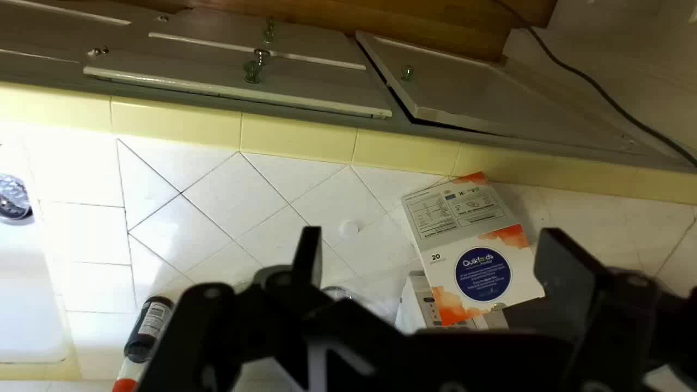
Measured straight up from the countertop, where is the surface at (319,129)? 0 millimeters.
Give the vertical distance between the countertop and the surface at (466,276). 173 millimeters.
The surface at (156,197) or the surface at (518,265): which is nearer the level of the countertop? The surface at (156,197).
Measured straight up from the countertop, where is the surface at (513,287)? 191 millimeters.
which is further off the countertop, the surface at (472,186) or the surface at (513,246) The surface at (513,246).
